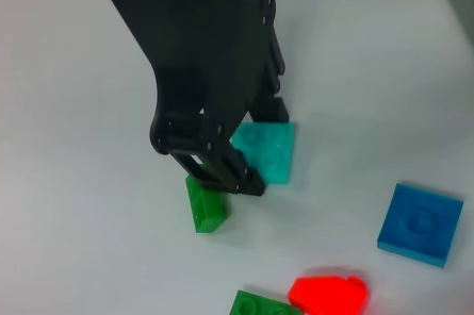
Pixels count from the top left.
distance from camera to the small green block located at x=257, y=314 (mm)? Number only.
294

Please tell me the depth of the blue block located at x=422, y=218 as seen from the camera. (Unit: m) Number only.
0.301

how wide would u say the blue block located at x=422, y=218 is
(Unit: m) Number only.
0.032

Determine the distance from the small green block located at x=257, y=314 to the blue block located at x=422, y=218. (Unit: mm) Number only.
88

